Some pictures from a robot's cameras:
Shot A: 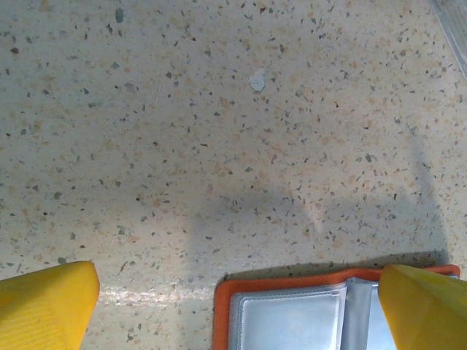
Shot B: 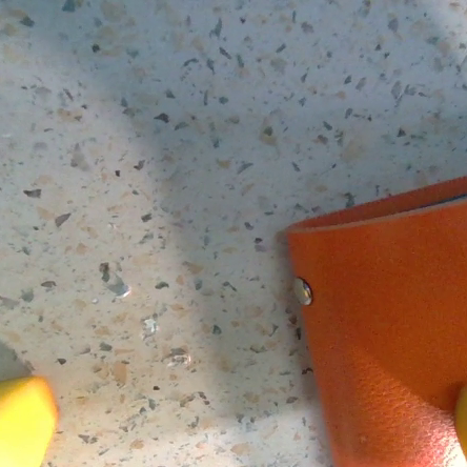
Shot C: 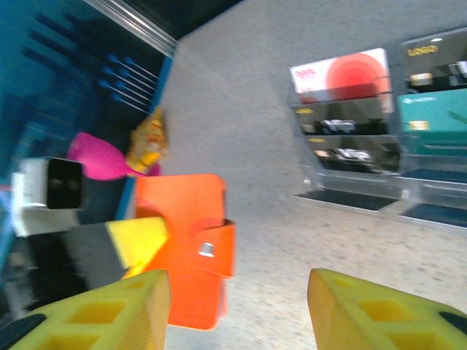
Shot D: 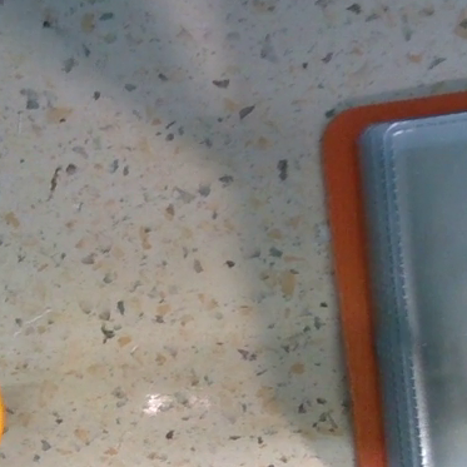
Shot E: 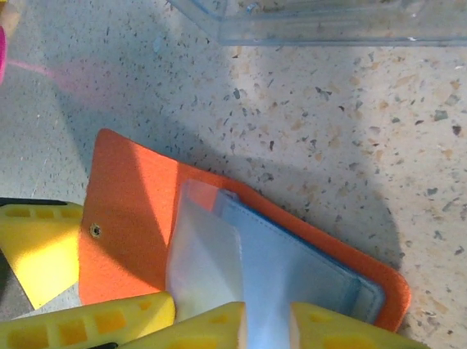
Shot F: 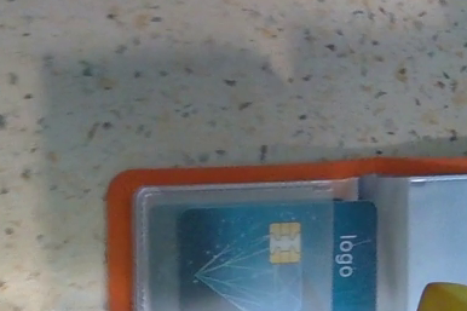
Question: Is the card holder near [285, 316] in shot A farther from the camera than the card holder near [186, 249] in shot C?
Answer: nope

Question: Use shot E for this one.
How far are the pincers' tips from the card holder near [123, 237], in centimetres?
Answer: 9.0

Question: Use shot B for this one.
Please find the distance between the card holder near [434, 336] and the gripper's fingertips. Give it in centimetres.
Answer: 4.3

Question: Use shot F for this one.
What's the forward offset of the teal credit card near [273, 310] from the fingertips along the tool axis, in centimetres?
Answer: 2.4

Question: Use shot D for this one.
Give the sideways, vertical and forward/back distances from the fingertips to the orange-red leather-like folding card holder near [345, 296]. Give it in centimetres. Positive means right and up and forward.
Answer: [2.3, 1.0, 2.1]

